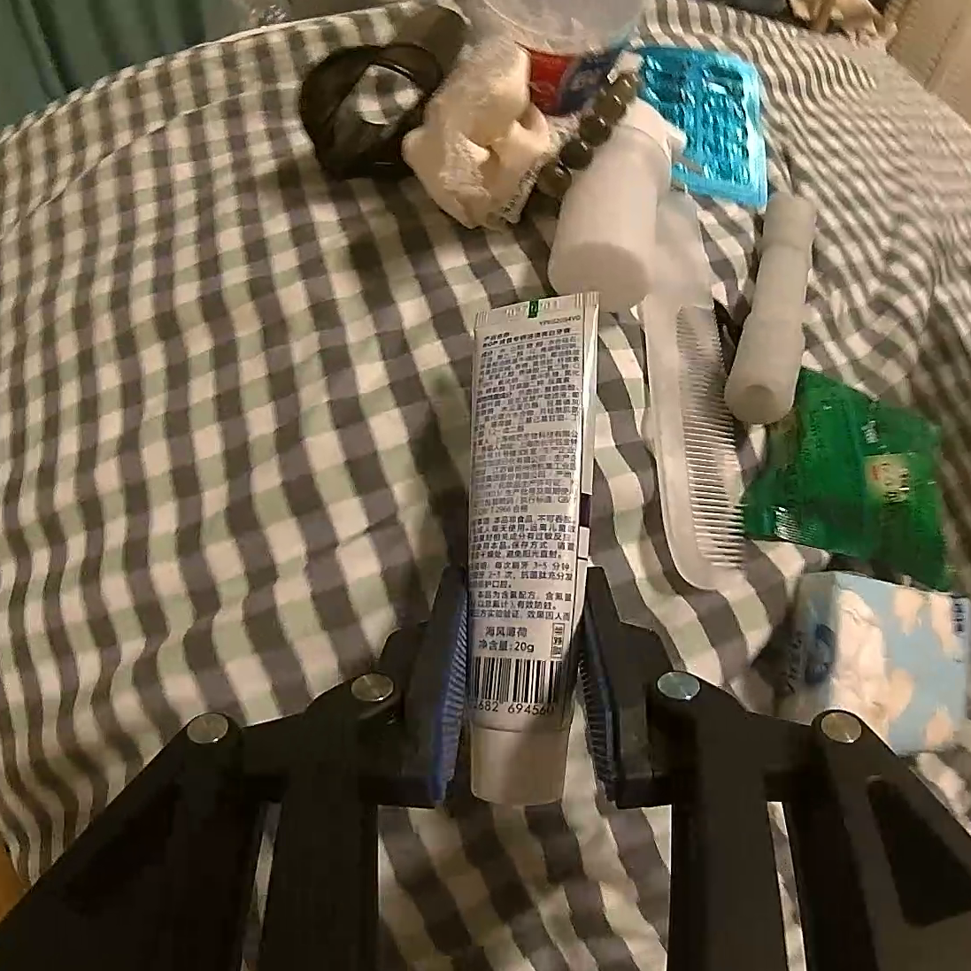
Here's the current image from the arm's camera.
(1) whats closer to the camera the white toothpaste tube seen at <533, 366> or the blue tissue pack seen at <705, 94>
Solution: That's the white toothpaste tube.
(2) Find the true width of the white toothpaste tube seen at <533, 366>.
Solution: About 1.0 in across.
